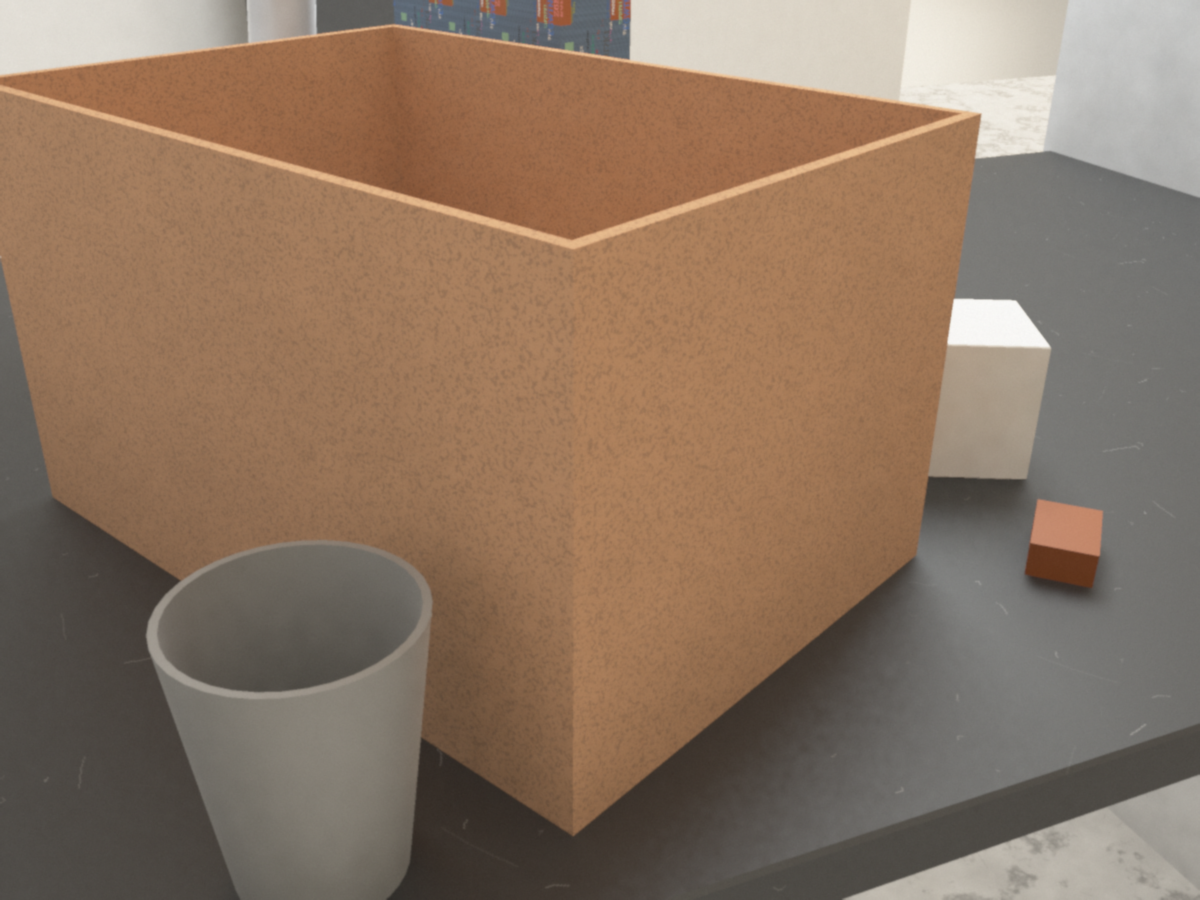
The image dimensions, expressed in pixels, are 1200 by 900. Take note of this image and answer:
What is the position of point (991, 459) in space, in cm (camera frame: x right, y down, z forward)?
(22.0, 0.5, 68.8)

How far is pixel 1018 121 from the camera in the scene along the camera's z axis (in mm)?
5215

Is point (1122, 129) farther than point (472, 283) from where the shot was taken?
Yes

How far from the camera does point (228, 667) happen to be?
1.373ft

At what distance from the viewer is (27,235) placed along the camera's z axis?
1.887ft

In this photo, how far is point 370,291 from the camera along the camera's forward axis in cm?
41.4

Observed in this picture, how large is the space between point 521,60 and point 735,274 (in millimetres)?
318

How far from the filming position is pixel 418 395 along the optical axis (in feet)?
1.36

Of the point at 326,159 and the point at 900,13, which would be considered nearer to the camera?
the point at 326,159

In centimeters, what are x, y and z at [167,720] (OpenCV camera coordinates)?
(-17.6, 11.0, 49.9)

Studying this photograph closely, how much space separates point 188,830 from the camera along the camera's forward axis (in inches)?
17.49

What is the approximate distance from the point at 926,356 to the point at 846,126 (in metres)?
0.11

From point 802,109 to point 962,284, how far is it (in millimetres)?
471

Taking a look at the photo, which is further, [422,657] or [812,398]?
[812,398]

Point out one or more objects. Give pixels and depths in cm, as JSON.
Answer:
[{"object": "cup", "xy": [312, 751], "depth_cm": 36.0}]

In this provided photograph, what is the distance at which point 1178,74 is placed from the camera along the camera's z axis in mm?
1245

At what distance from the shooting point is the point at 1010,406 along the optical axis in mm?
673

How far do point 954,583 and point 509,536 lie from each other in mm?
279
